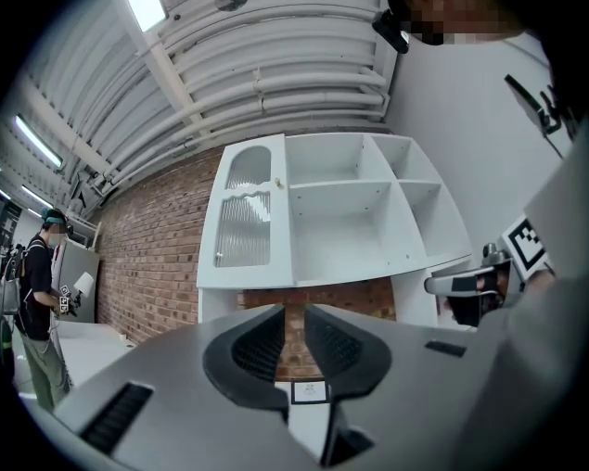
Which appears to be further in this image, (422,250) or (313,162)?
(313,162)

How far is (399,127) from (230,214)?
158.2cm

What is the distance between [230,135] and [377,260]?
1579 millimetres

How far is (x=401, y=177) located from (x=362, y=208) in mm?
413

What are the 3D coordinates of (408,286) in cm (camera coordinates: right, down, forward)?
(41.8, 18.6, 41.5)

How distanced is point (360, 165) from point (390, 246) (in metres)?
0.464

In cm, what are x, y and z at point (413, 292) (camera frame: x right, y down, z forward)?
(41.8, 20.2, 38.7)

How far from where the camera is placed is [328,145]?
2.036 ft

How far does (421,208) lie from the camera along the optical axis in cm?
58.0

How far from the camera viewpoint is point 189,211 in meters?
0.895

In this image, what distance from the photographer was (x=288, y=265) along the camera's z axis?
358 mm

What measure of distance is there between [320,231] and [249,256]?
0.382m

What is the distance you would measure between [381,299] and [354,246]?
0.971ft

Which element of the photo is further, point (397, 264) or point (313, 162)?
point (313, 162)

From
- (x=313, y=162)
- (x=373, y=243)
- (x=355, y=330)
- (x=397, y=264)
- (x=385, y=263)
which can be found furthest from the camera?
(x=313, y=162)

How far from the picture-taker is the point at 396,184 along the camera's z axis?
0.439 metres

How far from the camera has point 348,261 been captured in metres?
0.602

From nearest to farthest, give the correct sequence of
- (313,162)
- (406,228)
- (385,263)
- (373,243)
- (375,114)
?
(406,228)
(385,263)
(373,243)
(313,162)
(375,114)

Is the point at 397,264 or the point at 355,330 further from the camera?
the point at 397,264

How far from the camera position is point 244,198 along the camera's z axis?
1.528 feet

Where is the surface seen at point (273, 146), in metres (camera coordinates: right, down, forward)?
(-0.091, -0.381, 0.538)

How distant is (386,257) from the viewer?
0.542 metres

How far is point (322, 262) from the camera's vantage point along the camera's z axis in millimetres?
613
